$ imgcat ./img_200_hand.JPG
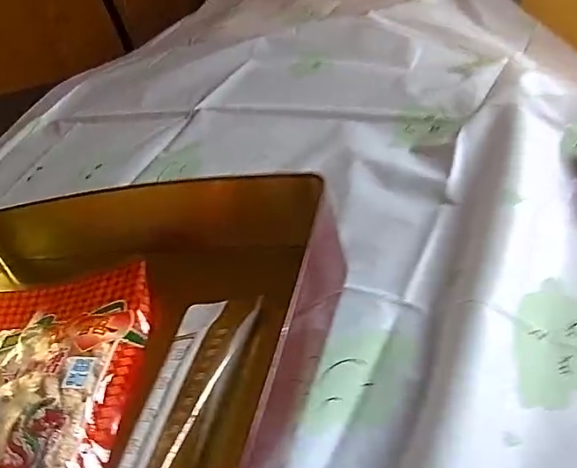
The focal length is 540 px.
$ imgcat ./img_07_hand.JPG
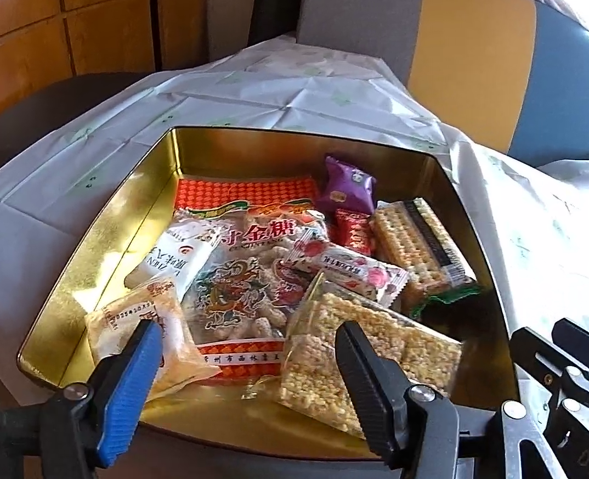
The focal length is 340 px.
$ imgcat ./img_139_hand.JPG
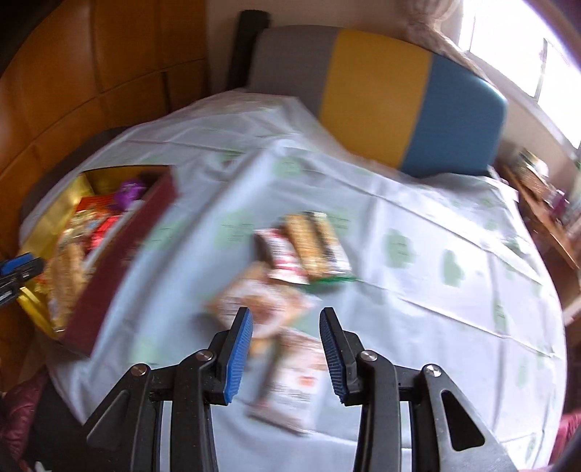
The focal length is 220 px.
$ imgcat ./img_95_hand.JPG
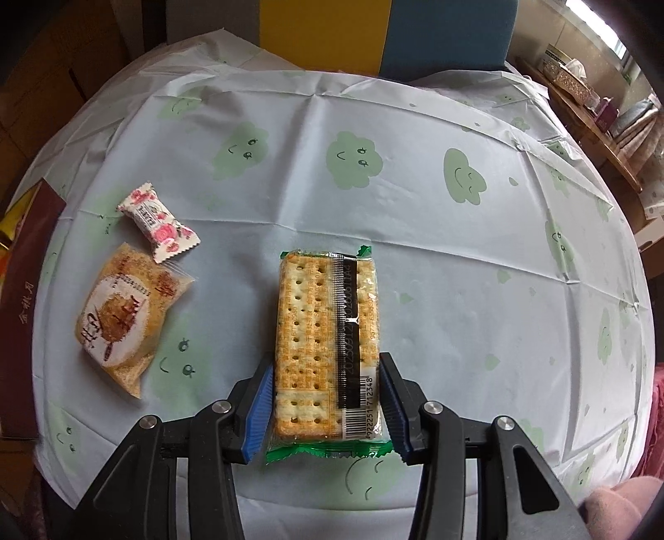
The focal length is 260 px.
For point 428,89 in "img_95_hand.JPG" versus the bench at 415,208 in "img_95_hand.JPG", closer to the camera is the bench at 415,208 in "img_95_hand.JPG".
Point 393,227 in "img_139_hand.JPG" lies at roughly 302 millimeters from the camera.
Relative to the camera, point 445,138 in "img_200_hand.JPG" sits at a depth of 352 millimeters.
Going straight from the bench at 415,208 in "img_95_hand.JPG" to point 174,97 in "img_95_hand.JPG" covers 300 millimeters.
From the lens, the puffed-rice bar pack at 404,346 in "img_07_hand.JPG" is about 182 millimeters away.
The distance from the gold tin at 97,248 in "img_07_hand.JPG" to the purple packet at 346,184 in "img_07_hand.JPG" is 214 millimeters.
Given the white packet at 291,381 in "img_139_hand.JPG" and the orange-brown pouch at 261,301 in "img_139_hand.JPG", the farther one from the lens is the orange-brown pouch.
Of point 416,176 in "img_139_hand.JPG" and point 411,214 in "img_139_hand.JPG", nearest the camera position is point 411,214 in "img_139_hand.JPG".
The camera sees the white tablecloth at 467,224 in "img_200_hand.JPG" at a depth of 286 millimeters.
